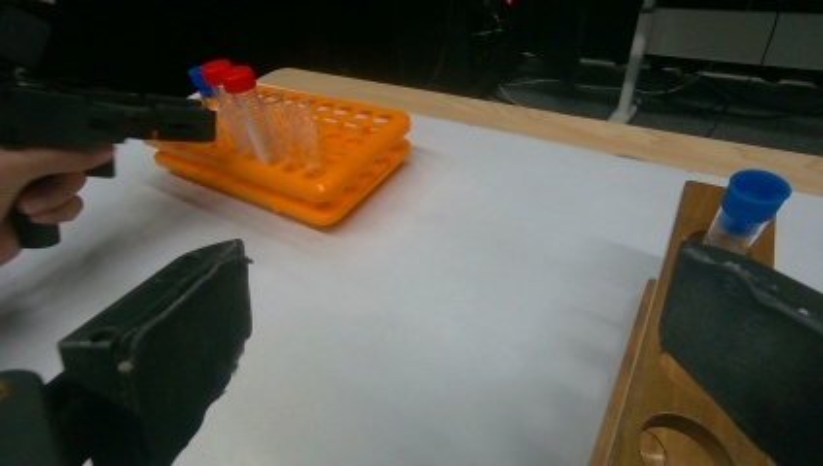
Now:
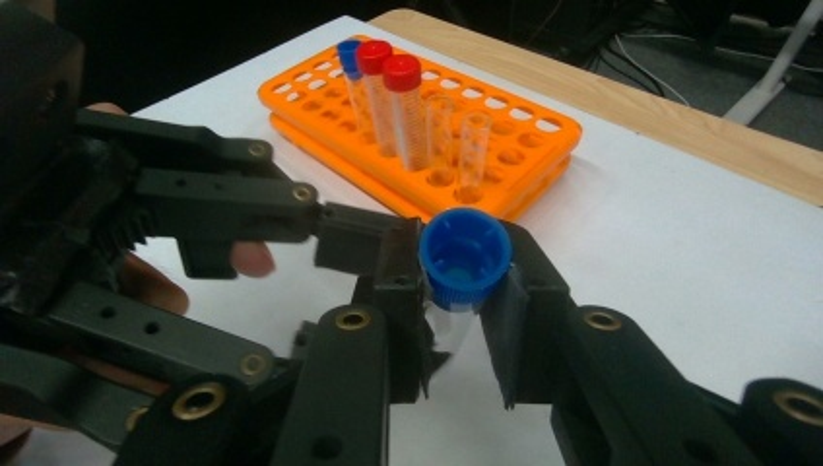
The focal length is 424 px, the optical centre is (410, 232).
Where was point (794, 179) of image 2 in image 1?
[590, 141]
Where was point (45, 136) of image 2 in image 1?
moved
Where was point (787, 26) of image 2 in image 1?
[627, 63]
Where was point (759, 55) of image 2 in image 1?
[614, 87]
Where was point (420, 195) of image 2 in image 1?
[277, 182]
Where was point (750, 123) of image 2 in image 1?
hidden
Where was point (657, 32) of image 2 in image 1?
[532, 78]
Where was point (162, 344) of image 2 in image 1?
moved
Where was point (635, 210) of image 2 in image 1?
[467, 176]
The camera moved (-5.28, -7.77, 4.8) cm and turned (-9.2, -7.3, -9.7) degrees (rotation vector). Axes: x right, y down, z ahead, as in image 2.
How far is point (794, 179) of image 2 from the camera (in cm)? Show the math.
In image 1: (590, 141)
Lens distortion: small
Corrected for the turn = (590, 141) rotated by (9.2, 7.3, 9.7) degrees = (689, 99)
Parallax in x = 689 - 794 = -105 px
Pixels from centre = 689 - 410 = 279 px
Depth = (focal length · move right - pixels from centre · move ahead) / parallax = (424 · (-5.28) - 279 · 4.8) / (-105) = (-2238.72 - 1339.2) / (-105) = -3577.92 / (-105) = 34.1 cm
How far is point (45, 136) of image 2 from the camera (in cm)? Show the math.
In image 1: it moved, so can't triangulate
Depth ≈ 11.1 cm
